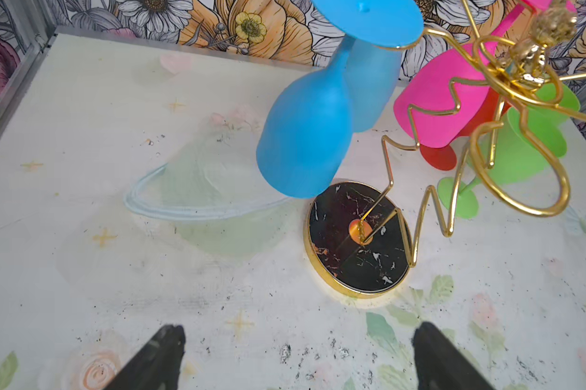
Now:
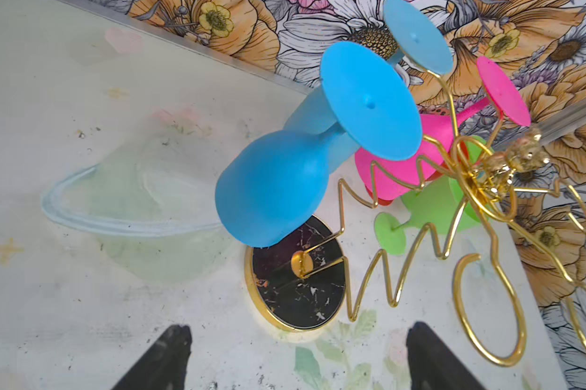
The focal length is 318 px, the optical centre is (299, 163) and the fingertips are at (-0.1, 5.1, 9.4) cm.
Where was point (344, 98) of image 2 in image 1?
[339, 9]
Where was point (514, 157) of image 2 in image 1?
[541, 32]
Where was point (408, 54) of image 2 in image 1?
out of view
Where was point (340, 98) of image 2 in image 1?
[334, 10]
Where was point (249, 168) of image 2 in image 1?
[278, 122]
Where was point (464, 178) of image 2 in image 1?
[494, 75]
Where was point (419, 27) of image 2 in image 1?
out of view
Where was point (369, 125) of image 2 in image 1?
[366, 26]
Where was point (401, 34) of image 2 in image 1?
out of view
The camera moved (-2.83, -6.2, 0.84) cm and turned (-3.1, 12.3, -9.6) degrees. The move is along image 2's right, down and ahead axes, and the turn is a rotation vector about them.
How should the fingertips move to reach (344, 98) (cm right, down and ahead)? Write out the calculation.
Match in image 1: (339, 9)
Lens distortion: small
With the camera's turn undone = (339, 9) rotated by (3.1, -12.3, 9.6) degrees = (298, -7)
Shift in y = -7 - 98 = -105 px
Pixels from centre = -7 - 163 = -170 px
Depth = (focal length · move down - pixels from centre · move ahead) / shift = (318 · (-6.2) - (-170) · 0.84) / (-105) = (-1971.6 - (-142.8)) / (-105) = -1828.8 / (-105) = 17.4 cm
Right of the camera ≈ 2.5 cm
Down from the camera ≈ -3.3 cm
Offset = (right, down, depth) - fingertips = (2.5, -3.3, 17.4) - (-0.1, 5.1, 9.4) = (2.6, -8.4, 8.0) cm
Would closing now pinch that exact spot? no
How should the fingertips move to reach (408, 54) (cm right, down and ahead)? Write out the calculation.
Match in image 1: out of view, so can't triangulate
Depth by eye ≈ 23.7 cm
Right of the camera ≈ 8.2 cm
Down from the camera ≈ -7.6 cm
Offset = (right, down, depth) - fingertips = (8.2, -7.6, 23.7) - (-0.1, 5.1, 9.4) = (8.3, -12.7, 14.3) cm
Would closing now pinch that exact spot? no
